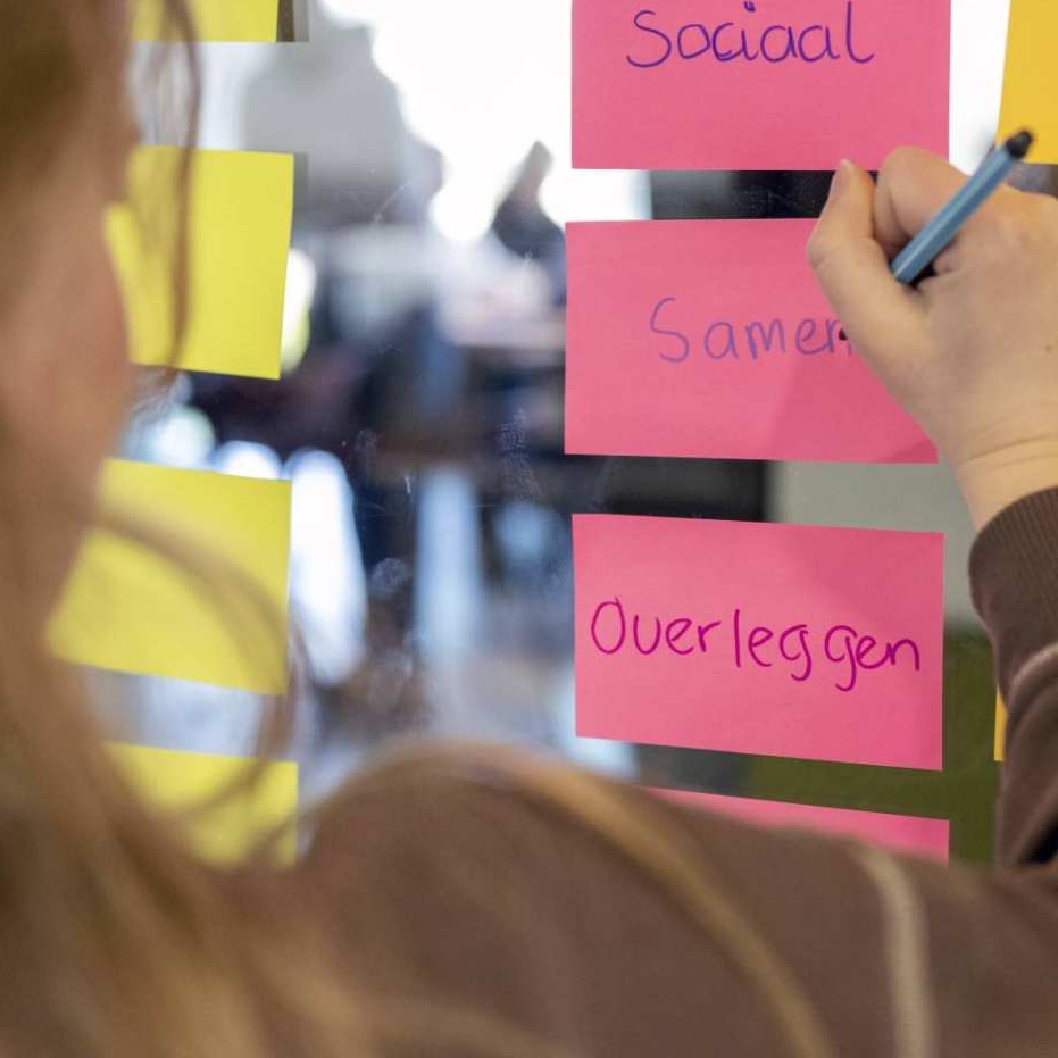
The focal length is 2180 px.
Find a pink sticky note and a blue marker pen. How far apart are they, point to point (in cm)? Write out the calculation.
Pink sticky note: pixel (760, 43), depth ≈ 72.0 cm
Blue marker pen: pixel (959, 209), depth ≈ 62.4 cm
Difference across the image ≈ 7.9 cm
Depth difference = 72.0 − 62.4 = 9.6 cm
Distance = √(difference across the image² + depth difference²) = √(7.9² + 9.6²) = 12.4 cm
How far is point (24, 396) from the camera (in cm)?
53.4
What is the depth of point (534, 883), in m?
0.523
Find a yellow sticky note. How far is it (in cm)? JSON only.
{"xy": [173, 602], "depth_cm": 82.7}
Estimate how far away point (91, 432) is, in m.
0.563
